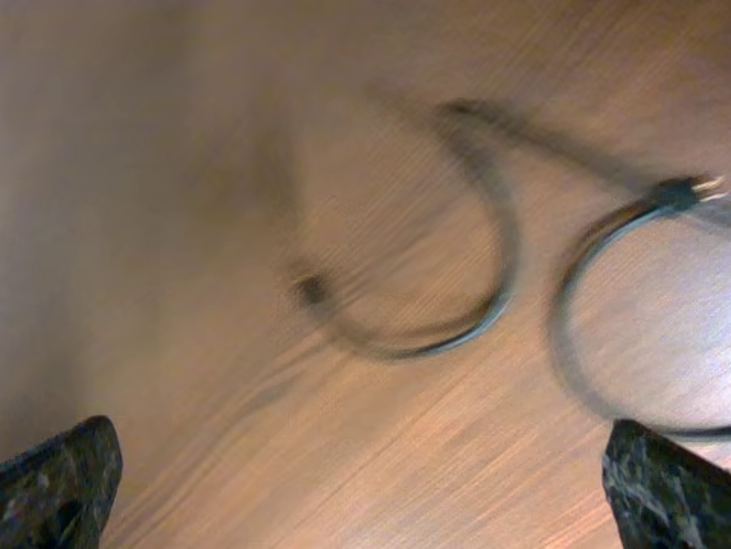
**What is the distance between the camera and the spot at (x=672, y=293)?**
Around 26.8 centimeters.

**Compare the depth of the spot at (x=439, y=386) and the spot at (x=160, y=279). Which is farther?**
The spot at (x=160, y=279), I'd say.

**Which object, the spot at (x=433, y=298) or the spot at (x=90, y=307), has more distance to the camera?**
It's the spot at (x=90, y=307).

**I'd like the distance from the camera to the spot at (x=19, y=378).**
That's 42.9 centimeters.

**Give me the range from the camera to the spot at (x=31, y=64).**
About 38.7 centimeters from the camera.

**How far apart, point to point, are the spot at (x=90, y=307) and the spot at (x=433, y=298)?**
It comes to 27.7 centimeters.

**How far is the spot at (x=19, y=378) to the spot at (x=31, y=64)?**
It's about 26.4 centimeters.

